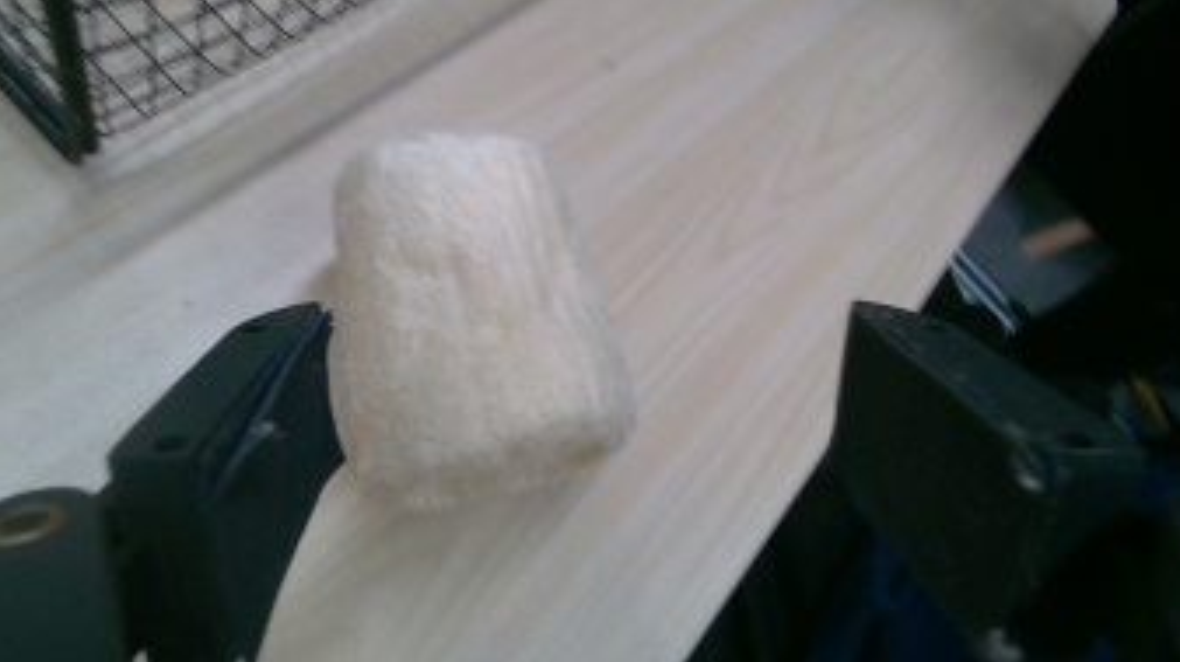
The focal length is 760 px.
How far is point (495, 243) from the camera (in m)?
0.165
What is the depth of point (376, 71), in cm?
24.3
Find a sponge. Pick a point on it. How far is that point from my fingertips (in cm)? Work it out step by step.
Where the fingertips would meet: pixel (576, 352), depth ≈ 11.4 cm
Sponge: pixel (481, 397), depth ≈ 14.9 cm
Forward = object depth - fingertip depth = 14.9 - 11.4 = 3.5 cm
Right of the fingertips ≈ -1.6 cm
Down from the fingertips ≈ 1.1 cm
Total distance = sqrt(forward^2 + right^2 + down^2) = sqrt(3.5^2 + (-1.6)^2 + 1.1^2) = 4.0 cm
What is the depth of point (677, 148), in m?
0.283
